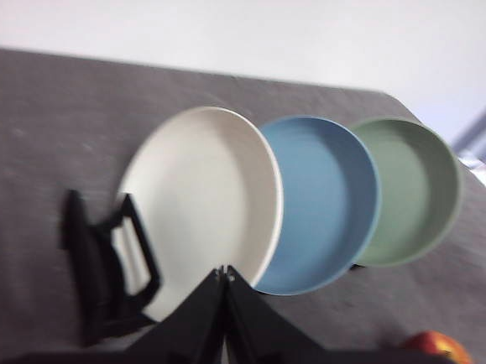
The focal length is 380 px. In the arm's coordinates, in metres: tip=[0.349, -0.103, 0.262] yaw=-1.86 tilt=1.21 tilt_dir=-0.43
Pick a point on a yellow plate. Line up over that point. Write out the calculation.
Yellow plate: pixel (205, 202)
Going straight down, the gripper lands: below the image
Gap right in the image ≈ 0.032 m
Gap up in the image ≈ 0.197 m
Image right, in the arm's axes = (cos(yaw), sin(yaw)) = (cos(-1.86), sin(-1.86)) = (-0.285, -0.958)
Image up, in the arm's axes = (-sin(yaw), cos(yaw)) = (0.958, -0.285)
Move = gap right × image right + gap up × image up = 0.032 × (-0.285, -0.958) + 0.197 × (0.958, -0.285) = (0.180, -0.087) m
Goal = tip + move = (0.349, -0.103) + (0.180, -0.087) = (0.529, -0.190) m
Distance to move = √(0.180² + (-0.087)²) = 0.200 m
Lined up before the move (within 0.02 m)? 0.200 ≥ 0.02, so no
